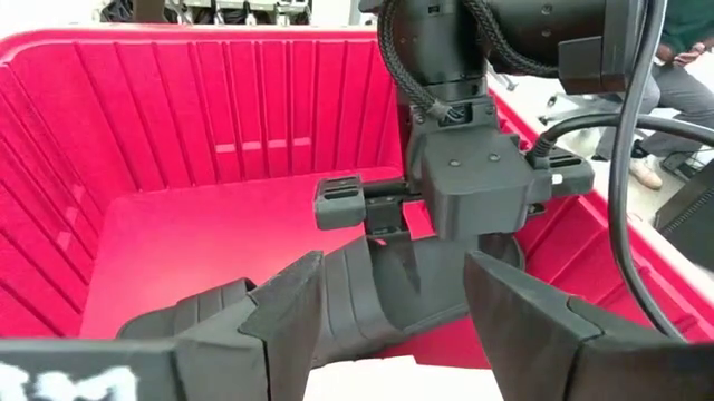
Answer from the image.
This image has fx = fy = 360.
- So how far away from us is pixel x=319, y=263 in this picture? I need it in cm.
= 10.0
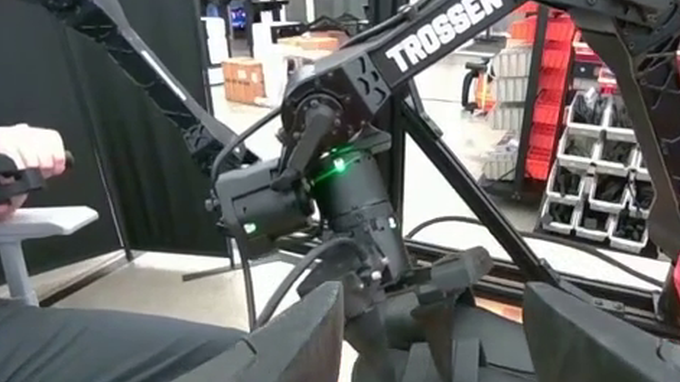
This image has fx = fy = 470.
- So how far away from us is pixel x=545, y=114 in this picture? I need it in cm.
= 219.0
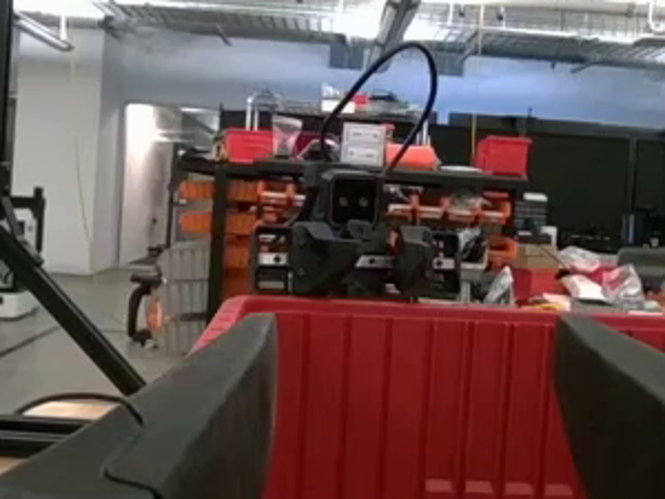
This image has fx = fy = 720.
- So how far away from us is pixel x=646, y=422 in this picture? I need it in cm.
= 8.0
